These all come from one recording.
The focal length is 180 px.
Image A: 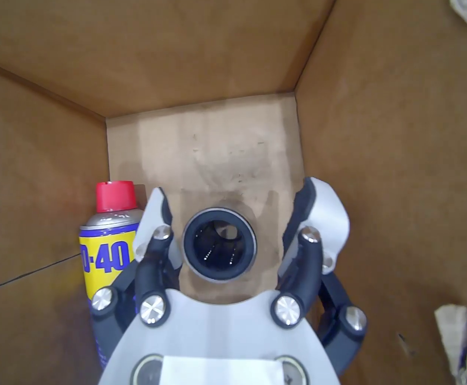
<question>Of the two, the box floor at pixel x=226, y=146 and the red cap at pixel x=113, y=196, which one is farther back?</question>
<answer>For the box floor at pixel x=226, y=146 versus the red cap at pixel x=113, y=196, the deeper object is the box floor.</answer>
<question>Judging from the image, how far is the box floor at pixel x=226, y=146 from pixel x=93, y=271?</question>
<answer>The estimated distance from pixel x=93, y=271 to the box floor at pixel x=226, y=146 is 159 millimetres.</answer>
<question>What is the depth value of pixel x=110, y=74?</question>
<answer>Seen from the camera, pixel x=110, y=74 lies at a depth of 128 millimetres.</answer>
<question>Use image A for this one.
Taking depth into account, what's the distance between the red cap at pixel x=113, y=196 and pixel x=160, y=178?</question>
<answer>Measured point to point, the red cap at pixel x=113, y=196 and pixel x=160, y=178 are 52 millimetres apart.</answer>
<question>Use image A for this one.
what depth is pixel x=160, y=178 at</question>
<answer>Judging by eye, pixel x=160, y=178 is 191 millimetres from the camera.</answer>
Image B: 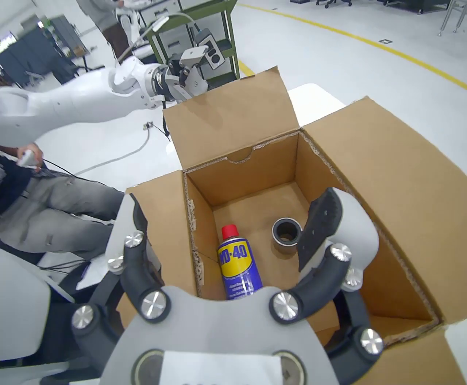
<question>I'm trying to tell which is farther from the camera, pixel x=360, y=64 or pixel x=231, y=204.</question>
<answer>Of pixel x=360, y=64 and pixel x=231, y=204, the one farther from the camera is pixel x=360, y=64.</answer>
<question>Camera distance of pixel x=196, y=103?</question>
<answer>The camera sees pixel x=196, y=103 at a depth of 350 millimetres.</answer>
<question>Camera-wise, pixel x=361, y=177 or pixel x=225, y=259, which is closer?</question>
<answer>Between pixel x=225, y=259 and pixel x=361, y=177, the nearer to the camera turns out to be pixel x=361, y=177.</answer>
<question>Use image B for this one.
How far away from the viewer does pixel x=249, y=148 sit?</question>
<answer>The camera's distance to pixel x=249, y=148 comes out to 311 millimetres.</answer>
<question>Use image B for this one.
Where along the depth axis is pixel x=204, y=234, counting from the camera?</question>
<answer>Looking through the camera, pixel x=204, y=234 is about 308 millimetres away.</answer>
